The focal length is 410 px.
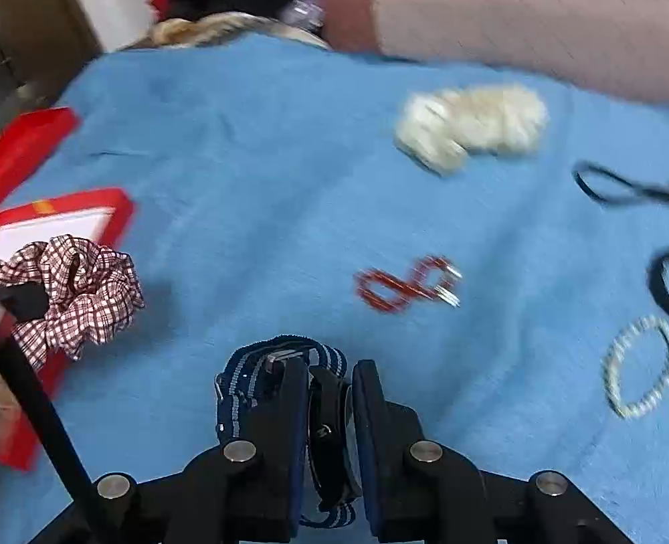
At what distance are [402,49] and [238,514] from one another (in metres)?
0.535

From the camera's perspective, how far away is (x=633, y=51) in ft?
1.075

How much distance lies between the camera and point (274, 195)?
13.02 inches

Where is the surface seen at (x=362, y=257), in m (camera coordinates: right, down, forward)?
(0.019, -0.010, 0.274)

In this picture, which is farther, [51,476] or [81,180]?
[81,180]

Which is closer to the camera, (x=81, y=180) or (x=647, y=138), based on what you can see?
(x=647, y=138)

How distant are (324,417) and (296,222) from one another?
0.694 ft

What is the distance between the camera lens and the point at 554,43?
374 mm

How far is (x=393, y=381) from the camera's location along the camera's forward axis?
8.54 inches

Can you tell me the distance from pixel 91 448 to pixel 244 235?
0.194 meters

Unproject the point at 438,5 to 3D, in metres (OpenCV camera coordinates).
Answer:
(0.128, -0.321, 0.408)

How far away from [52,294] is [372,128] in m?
0.297

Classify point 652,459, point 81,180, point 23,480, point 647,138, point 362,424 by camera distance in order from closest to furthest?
point 362,424
point 652,459
point 23,480
point 647,138
point 81,180

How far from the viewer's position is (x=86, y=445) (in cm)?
22.1

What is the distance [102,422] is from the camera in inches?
9.08

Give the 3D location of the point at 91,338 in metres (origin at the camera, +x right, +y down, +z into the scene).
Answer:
(-0.122, 0.034, 0.178)

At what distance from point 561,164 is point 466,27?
0.796 ft

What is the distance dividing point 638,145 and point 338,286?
308mm

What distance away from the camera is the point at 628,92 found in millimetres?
364

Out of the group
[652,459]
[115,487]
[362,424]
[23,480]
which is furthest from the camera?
[23,480]

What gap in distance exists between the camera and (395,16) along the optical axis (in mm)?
441

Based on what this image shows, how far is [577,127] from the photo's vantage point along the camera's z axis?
0.319 meters

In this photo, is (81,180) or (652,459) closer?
(652,459)
